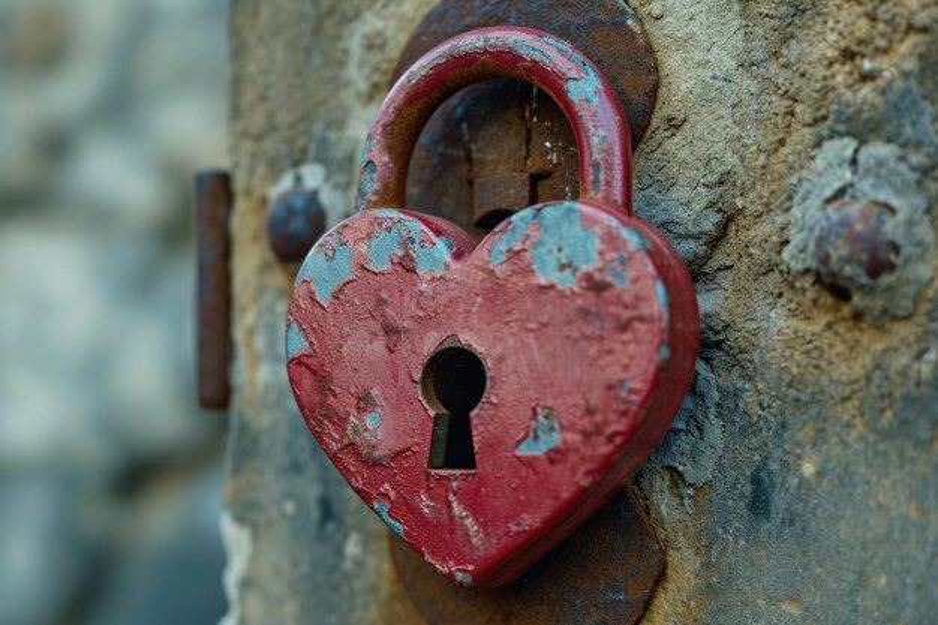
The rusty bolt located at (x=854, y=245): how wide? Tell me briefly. Maybe 13 mm.
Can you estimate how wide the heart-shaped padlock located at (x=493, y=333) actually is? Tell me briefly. 58 mm or so.
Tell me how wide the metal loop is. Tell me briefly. My estimate is 36 mm.
